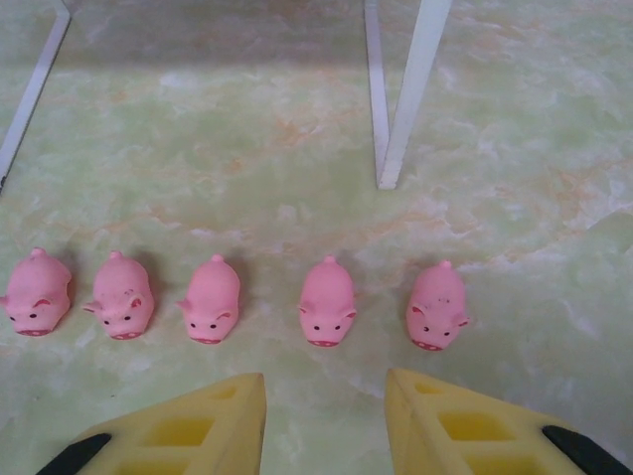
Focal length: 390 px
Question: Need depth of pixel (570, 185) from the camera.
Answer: Pixel (570, 185) is at a depth of 10.8 in.

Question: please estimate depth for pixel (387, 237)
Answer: Pixel (387, 237) is at a depth of 10.2 in.

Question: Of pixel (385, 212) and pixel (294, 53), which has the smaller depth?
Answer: Of pixel (385, 212) and pixel (294, 53), the shallower in depth is pixel (385, 212).

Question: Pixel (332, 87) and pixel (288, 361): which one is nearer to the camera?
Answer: Of pixel (288, 361) and pixel (332, 87), the one nearer the lens is pixel (288, 361).

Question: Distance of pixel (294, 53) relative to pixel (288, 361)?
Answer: Taking depth into account, pixel (288, 361) and pixel (294, 53) are 10.1 in apart.

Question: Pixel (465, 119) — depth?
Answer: The range from the camera to pixel (465, 119) is 11.9 in.

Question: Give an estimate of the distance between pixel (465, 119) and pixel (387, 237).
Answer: The distance of pixel (465, 119) from pixel (387, 237) is about 4.9 in.

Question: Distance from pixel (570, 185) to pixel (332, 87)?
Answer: The straight-line distance between pixel (332, 87) and pixel (570, 185) is 7.7 in.

